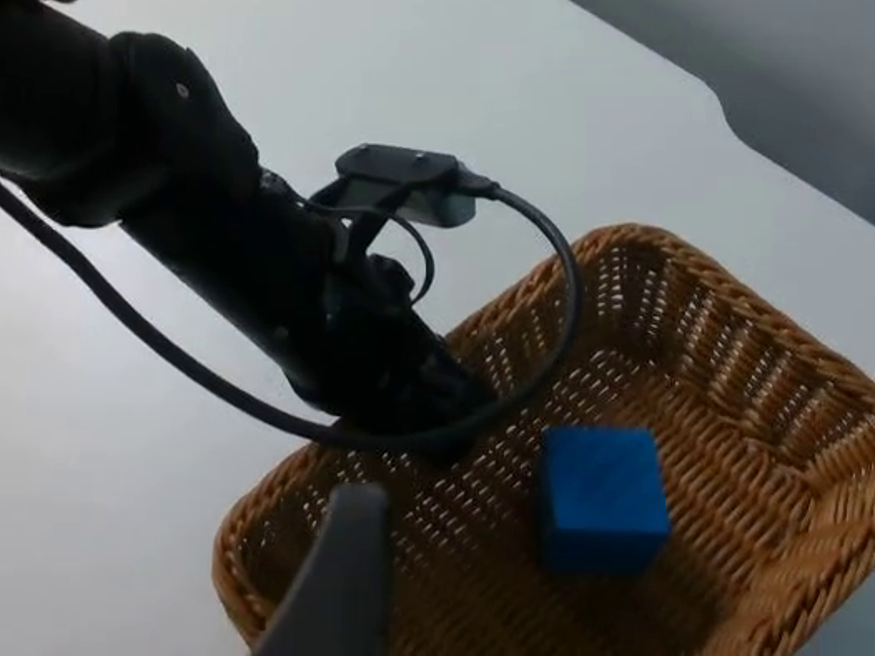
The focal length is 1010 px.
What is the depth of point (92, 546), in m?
0.53
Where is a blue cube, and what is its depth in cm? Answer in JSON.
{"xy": [603, 501], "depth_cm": 46.7}
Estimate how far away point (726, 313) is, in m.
0.52
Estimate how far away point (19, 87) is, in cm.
30.1
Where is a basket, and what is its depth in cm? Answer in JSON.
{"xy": [762, 422], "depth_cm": 53.8}
